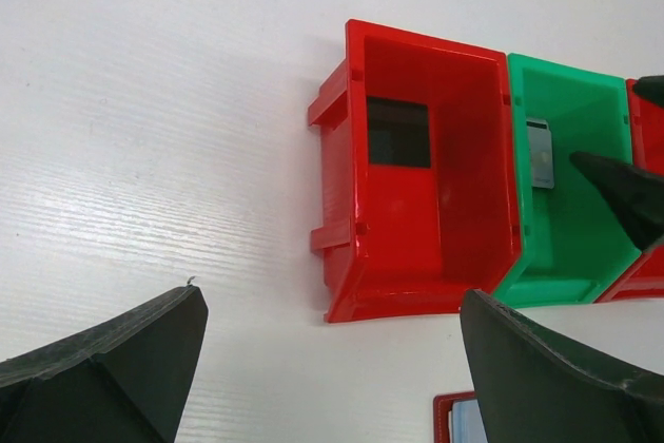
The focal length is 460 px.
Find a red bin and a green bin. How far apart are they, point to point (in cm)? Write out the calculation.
Red bin: at (415, 241), depth ≈ 35.9 cm
Green bin: at (580, 251), depth ≈ 38.6 cm
Offset in the image plane ≈ 14.4 cm
Depth offset = 38.6 - 35.9 = 2.7 cm
Distance = sqrt(offset in the image plane^2 + depth offset^2) = sqrt(14.4^2 + 2.7^2) = 14.7 cm
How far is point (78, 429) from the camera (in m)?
0.08
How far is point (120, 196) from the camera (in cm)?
27.7
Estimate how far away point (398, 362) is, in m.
0.34
